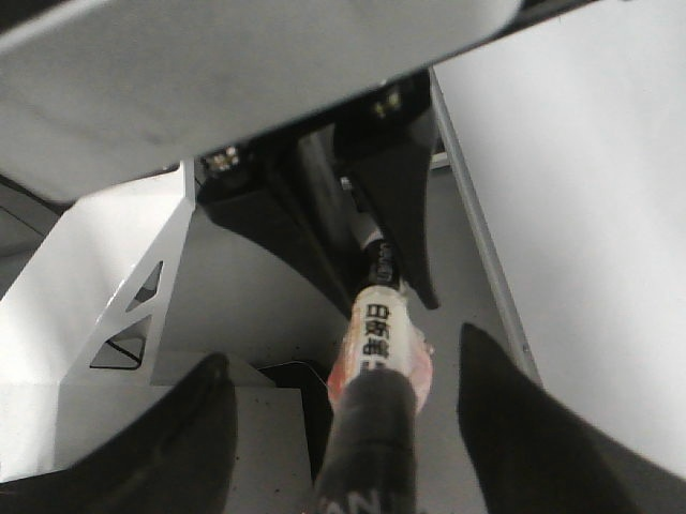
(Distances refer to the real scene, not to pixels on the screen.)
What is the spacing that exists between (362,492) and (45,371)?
48.1cm

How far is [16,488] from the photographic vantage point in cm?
35.6

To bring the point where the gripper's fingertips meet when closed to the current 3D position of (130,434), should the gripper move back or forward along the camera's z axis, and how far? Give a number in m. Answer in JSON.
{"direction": "back", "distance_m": 0.036}

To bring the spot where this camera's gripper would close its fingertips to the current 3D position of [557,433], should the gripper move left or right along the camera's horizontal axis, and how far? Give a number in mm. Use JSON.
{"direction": "right", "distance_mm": 29}

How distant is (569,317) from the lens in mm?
376

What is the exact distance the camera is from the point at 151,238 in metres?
0.442

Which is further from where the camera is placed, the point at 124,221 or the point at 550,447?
the point at 124,221

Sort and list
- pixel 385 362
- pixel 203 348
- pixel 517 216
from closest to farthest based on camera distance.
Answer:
pixel 385 362, pixel 517 216, pixel 203 348

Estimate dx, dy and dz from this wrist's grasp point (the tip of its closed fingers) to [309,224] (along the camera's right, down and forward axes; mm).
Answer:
(-12, -38, 32)

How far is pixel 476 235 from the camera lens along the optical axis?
473 millimetres

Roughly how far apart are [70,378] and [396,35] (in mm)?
508

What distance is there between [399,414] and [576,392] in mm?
304

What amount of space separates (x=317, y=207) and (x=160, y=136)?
0.226ft

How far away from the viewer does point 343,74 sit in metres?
0.081

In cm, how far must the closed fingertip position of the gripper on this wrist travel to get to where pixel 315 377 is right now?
90.4

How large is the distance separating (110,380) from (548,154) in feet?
1.496

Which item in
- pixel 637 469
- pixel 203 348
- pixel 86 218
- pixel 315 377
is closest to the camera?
pixel 637 469

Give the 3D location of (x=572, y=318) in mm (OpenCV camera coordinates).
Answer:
(164, 52, 373)

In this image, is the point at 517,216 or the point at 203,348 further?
the point at 203,348

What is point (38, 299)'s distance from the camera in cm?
47.9

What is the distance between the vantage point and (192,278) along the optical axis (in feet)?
4.331

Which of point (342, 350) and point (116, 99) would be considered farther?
point (342, 350)

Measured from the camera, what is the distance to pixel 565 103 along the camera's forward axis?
0.385m

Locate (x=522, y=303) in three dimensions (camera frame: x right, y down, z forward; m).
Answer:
(0.145, 0.047, 0.419)

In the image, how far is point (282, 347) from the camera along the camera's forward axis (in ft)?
3.910

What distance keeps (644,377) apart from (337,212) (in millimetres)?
257

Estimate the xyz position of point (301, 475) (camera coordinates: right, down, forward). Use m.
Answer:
(-0.059, 0.364, 0.835)
